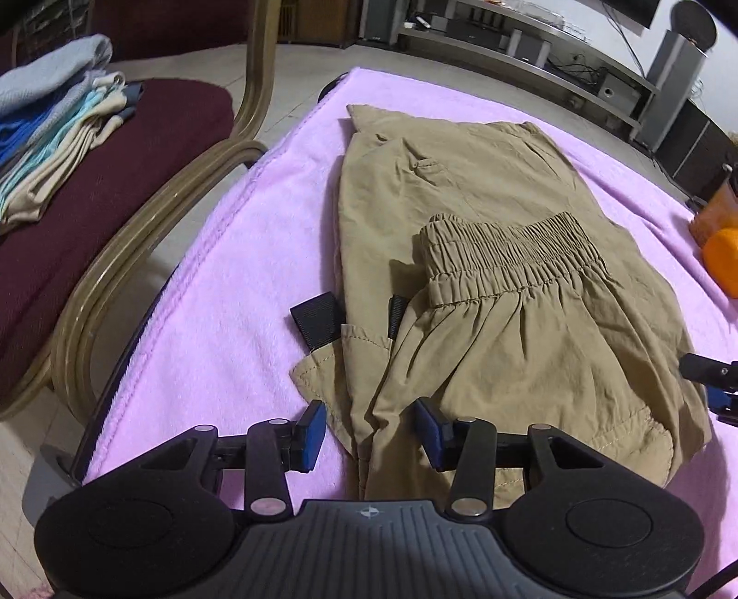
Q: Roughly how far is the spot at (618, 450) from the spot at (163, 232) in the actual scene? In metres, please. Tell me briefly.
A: Roughly 0.314 metres in a straight line.
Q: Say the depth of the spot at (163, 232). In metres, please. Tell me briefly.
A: 0.203 metres.
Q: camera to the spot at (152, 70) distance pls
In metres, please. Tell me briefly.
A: The spot at (152, 70) sits about 1.353 metres away.
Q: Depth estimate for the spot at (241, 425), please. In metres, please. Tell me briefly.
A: It's about 0.150 metres away.
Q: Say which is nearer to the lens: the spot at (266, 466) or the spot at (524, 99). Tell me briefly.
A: The spot at (266, 466) sits closer.
